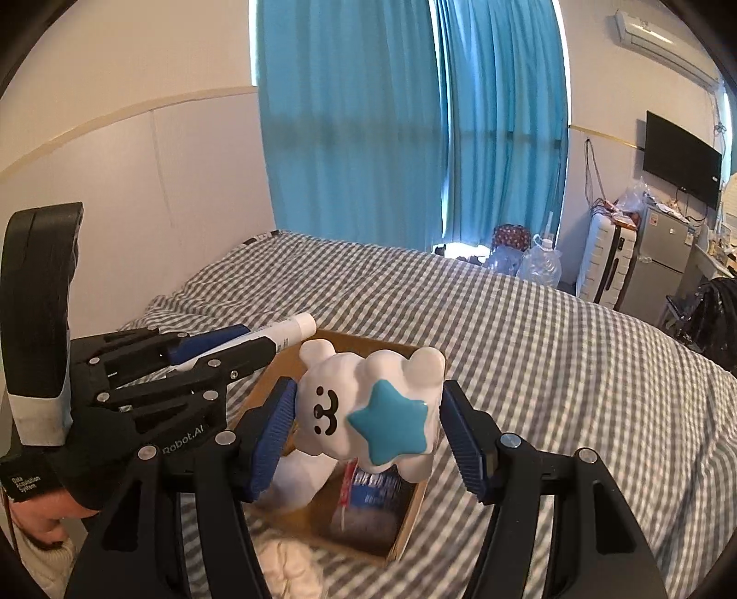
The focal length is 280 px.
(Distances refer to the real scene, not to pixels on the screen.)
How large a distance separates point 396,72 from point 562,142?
1192 millimetres

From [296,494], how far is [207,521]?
21.6cm

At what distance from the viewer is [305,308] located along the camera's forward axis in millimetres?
524

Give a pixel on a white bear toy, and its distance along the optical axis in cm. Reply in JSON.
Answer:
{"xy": [364, 410], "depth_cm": 9.4}

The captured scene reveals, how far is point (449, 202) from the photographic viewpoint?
2036 mm

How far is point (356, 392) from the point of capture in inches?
3.86

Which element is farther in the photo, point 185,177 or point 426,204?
point 426,204

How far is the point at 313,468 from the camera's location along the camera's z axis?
25.1 centimetres

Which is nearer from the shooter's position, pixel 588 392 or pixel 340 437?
pixel 340 437

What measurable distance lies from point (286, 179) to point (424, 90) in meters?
1.201

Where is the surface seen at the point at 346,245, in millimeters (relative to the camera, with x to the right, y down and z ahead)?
(-56, -163, 719)

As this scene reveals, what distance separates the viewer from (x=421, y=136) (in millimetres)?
1495

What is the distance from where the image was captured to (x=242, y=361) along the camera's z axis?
0.470 ft

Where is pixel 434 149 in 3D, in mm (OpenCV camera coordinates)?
(457, -1098, 1698)

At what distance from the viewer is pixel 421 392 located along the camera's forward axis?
0.316 ft

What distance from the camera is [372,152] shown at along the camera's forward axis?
118.8 centimetres

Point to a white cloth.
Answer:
(290, 567)

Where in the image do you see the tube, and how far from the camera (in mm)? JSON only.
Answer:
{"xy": [281, 334], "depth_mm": 180}

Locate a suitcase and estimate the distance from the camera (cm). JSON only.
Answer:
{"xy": [603, 263], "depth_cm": 117.7}

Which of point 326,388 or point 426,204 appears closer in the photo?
point 326,388

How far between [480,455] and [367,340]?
246mm
